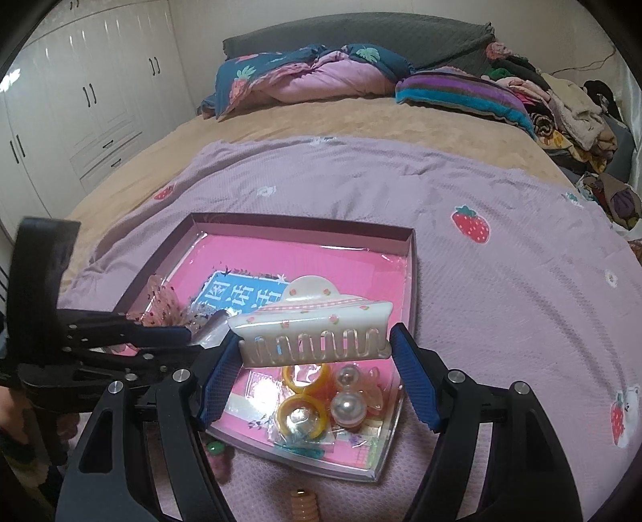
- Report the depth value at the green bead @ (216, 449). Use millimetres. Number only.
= 130
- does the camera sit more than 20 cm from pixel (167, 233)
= Yep
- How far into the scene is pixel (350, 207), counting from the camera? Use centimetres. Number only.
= 32.7
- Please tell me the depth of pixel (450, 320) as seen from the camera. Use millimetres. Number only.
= 198
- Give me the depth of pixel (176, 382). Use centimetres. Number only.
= 6.7
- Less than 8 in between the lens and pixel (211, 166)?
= Nope
